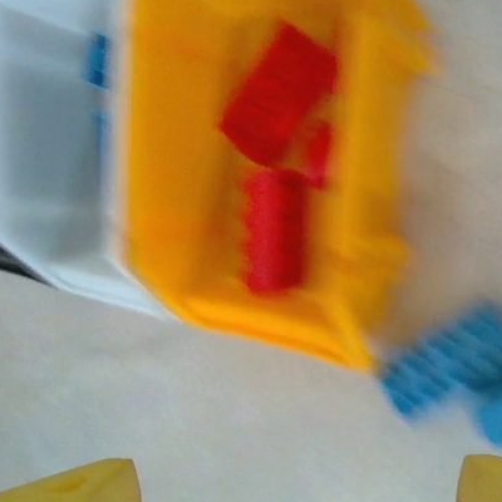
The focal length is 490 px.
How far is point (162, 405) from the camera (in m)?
0.354
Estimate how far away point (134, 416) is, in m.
0.371
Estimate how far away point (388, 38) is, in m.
0.178
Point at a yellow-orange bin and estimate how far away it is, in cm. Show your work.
Position in the image: (198, 43)
Opposite edges: (127, 170), (399, 182)
Size in the image = sqrt((399 - 127)^2 + (182 - 170)^2) = 272 px
True size: about 13.1 cm
Depth = focal length * true size / size in the image = 490 * 13.1 / 272 = 23.6 cm
